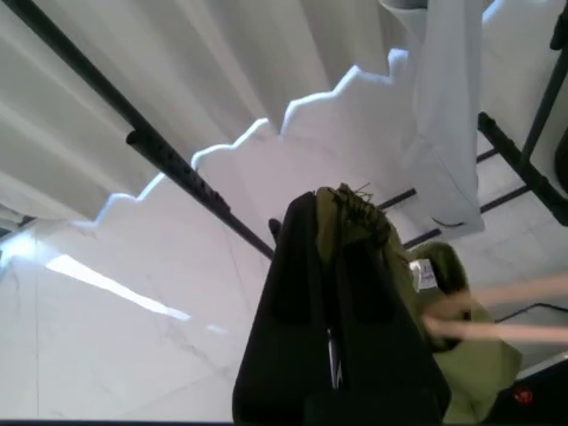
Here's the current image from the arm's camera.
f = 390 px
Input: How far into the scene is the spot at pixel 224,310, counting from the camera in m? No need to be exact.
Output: 1.2 m.
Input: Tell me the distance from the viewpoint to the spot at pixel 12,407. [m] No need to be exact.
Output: 1.3 m.
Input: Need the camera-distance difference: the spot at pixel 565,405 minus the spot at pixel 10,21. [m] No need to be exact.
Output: -0.2 m.
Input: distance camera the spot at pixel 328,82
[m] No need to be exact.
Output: 1.4 m.
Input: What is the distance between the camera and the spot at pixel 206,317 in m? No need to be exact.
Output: 1.2 m.
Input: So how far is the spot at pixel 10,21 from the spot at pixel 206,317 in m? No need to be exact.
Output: 0.9 m.
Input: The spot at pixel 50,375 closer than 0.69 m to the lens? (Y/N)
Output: N.
